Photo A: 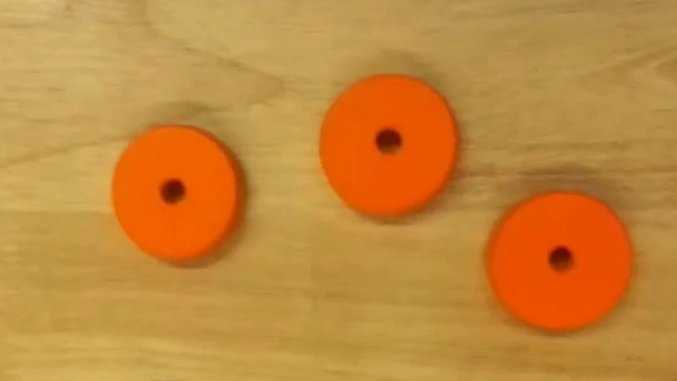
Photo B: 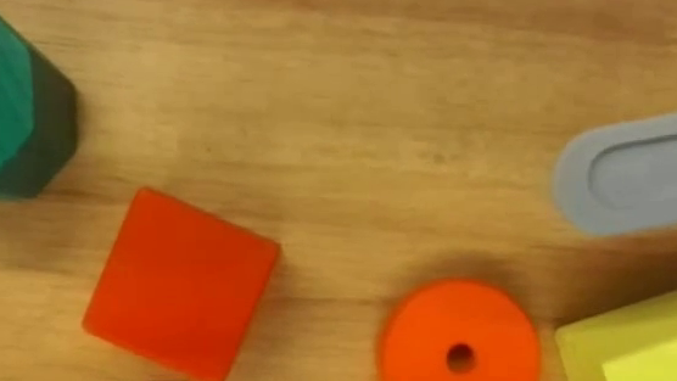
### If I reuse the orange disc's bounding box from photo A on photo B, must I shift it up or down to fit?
down

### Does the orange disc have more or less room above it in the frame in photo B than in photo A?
more

